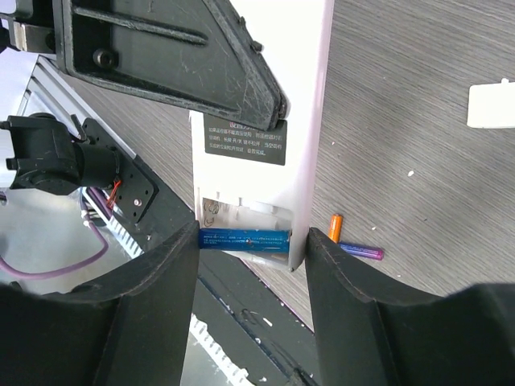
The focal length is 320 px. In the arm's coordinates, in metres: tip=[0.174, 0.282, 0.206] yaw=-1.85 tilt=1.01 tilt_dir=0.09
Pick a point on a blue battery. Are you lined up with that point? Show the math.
Blue battery: pixel (247, 240)
Going straight down, the gripper lands at: (252, 230)
Error right in the image ≈ 0.007 m
Error up in the image ≈ -0.002 m
Image right, in the arm's axes = (cos(yaw), sin(yaw)) = (cos(-1.85), sin(-1.85)) = (-0.276, -0.961)
Image up, in the arm's axes = (-sin(yaw), cos(yaw)) = (0.961, -0.276)
Move = error right · image right + error up · image up = 0.007 · (-0.276, -0.961) + (-0.002) · (0.961, -0.276) = (-0.004, -0.006) m
New position = tip + move = (0.174, 0.282) + (-0.004, -0.006) = (0.170, 0.276) m
Distance to move = √((-0.004)² + (-0.006)²) = 0.007 m
Lined up (within 0.02 m)? 0.007 < 0.02, so yes
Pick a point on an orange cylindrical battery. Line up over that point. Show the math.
Orange cylindrical battery: pixel (336, 220)
Going straight down, the gripper lands at: (252, 230)
Error right in the image ≈ -0.011 m (measured in the arm's xy plane; from this camera angle, the point appears right of the landing spot)
Error up in the image ≈ -0.003 m
Image right, in the arm's axes = (cos(yaw), sin(yaw)) = (cos(-1.85), sin(-1.85)) = (-0.276, -0.961)
Image up, in the arm's axes = (-sin(yaw), cos(yaw)) = (0.961, -0.276)
Move = error right · image right + error up · image up = -0.011 · (-0.276, -0.961) + (-0.003) · (0.961, -0.276) = (0.000, 0.011) m
New position = tip + move = (0.174, 0.282) + (0.000, 0.011) = (0.174, 0.293) m
Distance to move = √(0.000² + 0.011²) = 0.011 m
Lined up before moving (within 0.02 m)? 0.011 < 0.02, so yes
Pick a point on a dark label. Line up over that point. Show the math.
Dark label: pixel (233, 140)
Going straight down, the gripper lands at: (252, 230)
Error right in the image ≈ 0.008 m (measured in the arm's xy plane; from this camera angle, the point appears left of the landing spot)
Error up in the image ≈ 0.038 m
Image right, in the arm's axes = (cos(yaw), sin(yaw)) = (cos(-1.85), sin(-1.85)) = (-0.276, -0.961)
Image up, in the arm's axes = (-sin(yaw), cos(yaw)) = (0.961, -0.276)
Move = error right · image right + error up · image up = 0.008 · (-0.276, -0.961) + 0.038 · (0.961, -0.276) = (0.034, -0.018) m
New position = tip + move = (0.174, 0.282) + (0.034, -0.018) = (0.208, 0.264) m
Distance to move = √(0.034² + (-0.018)²) = 0.038 m
Lined up before moving (within 0.02 m)? 0.038 ≥ 0.02, so no
